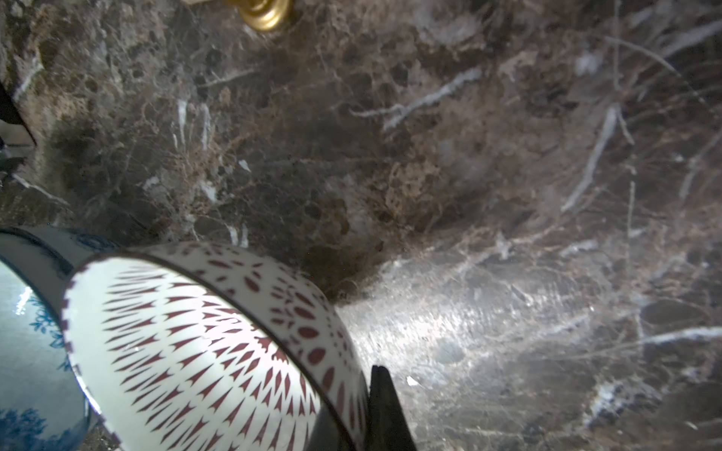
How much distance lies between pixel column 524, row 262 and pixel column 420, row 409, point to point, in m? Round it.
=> 0.10
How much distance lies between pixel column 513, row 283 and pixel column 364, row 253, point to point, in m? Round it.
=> 0.08
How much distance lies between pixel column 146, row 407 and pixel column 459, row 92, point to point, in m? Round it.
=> 0.18
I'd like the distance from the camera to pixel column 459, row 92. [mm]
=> 118
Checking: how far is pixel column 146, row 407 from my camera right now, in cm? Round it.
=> 10
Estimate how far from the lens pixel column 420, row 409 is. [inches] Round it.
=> 6
